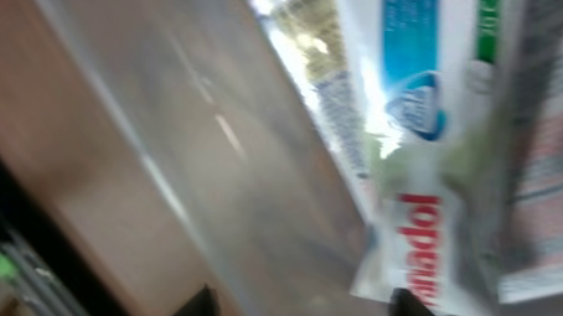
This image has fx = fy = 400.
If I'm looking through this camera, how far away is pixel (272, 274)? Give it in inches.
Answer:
about 9.2in
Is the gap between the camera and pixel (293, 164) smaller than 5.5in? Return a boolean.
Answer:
false
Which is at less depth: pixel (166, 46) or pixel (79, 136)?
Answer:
pixel (166, 46)
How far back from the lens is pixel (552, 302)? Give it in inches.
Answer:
about 6.9in
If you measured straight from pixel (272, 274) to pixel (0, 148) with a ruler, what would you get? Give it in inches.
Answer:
about 8.2in
